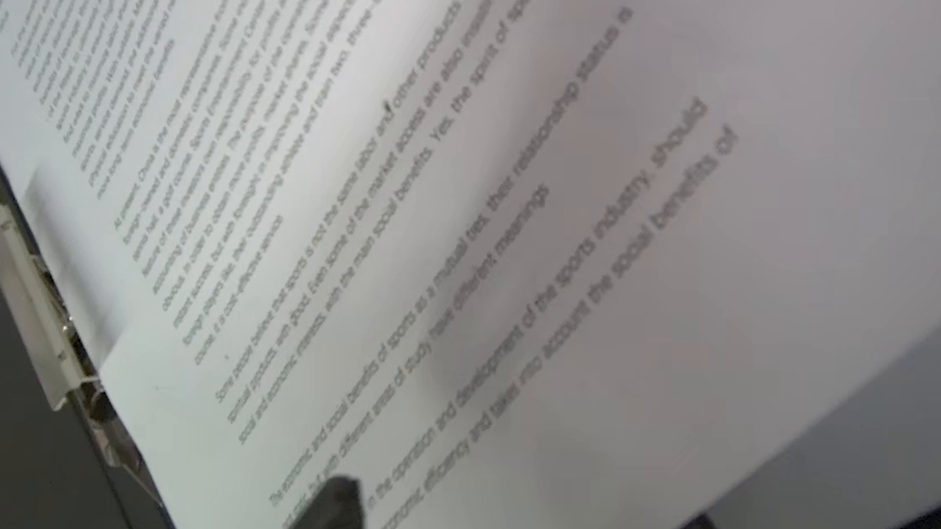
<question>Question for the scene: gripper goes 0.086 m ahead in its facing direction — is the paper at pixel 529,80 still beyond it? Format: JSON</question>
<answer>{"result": false}</answer>
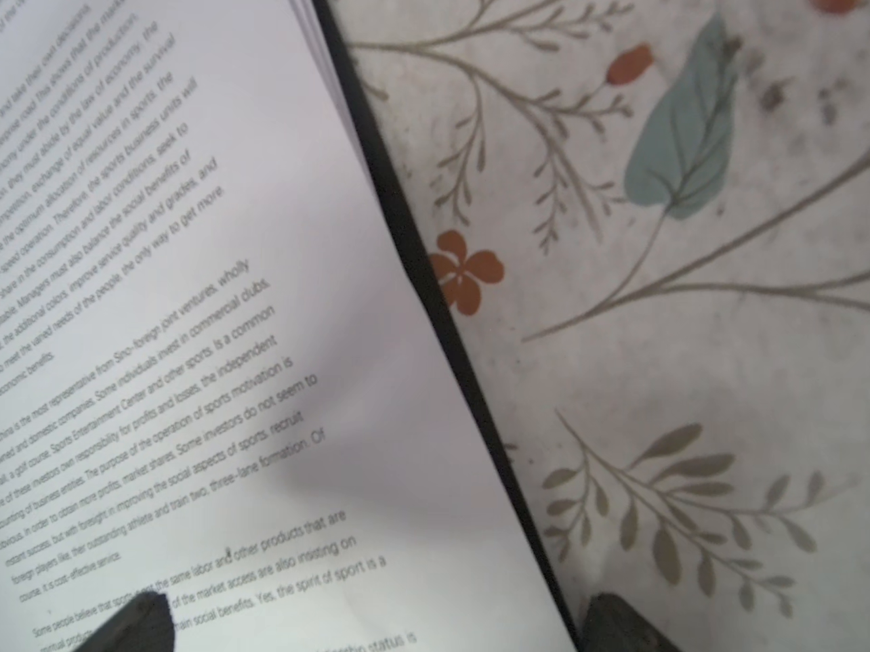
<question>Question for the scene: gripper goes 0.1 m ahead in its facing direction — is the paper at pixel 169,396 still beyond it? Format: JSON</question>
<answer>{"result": false}</answer>
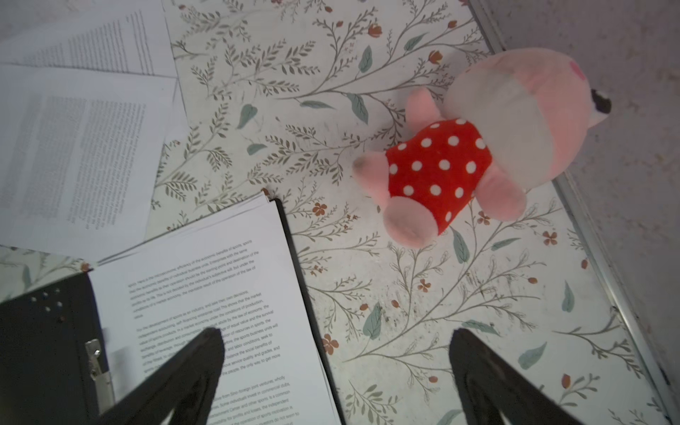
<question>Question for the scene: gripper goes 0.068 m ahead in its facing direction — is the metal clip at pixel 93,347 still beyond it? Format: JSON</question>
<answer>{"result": true}</answer>
